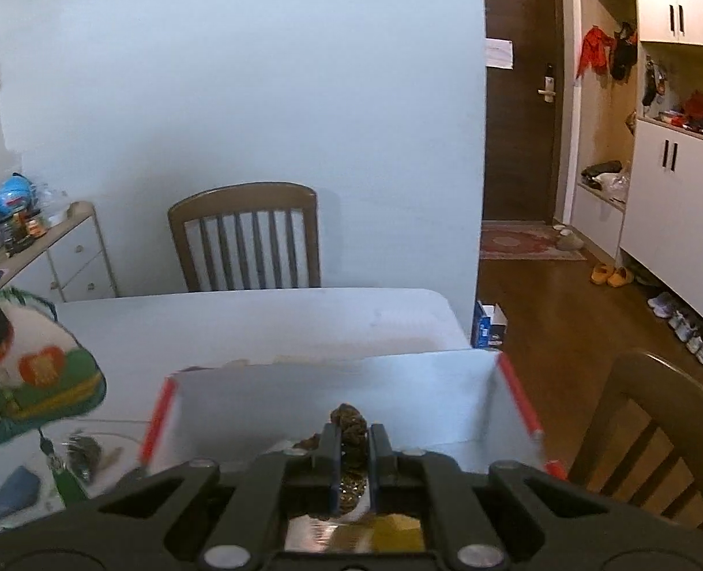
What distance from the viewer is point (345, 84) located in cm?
116.0

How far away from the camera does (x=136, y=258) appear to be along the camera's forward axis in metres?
1.366

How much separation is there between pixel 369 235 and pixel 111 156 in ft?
2.953

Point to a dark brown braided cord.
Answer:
[348,420]

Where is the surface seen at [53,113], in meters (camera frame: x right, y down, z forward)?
(-0.995, -0.614, 1.109)

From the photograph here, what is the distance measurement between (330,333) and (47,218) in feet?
3.670

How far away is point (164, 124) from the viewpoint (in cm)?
117.8

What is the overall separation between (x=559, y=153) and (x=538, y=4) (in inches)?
43.39

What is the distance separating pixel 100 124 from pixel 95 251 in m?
0.428

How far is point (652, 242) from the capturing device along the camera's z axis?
1.889m

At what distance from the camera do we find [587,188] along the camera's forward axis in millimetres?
2524

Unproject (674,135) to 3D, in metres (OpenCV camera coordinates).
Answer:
(1.582, -0.802, 1.595)

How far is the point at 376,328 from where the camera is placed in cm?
57.1

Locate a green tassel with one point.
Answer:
(67, 481)

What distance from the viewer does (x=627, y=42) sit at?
205.7 centimetres

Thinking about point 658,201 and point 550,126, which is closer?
point 658,201

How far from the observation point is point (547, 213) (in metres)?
2.927

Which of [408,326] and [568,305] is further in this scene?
[568,305]

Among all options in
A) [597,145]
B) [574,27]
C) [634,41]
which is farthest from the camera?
[597,145]
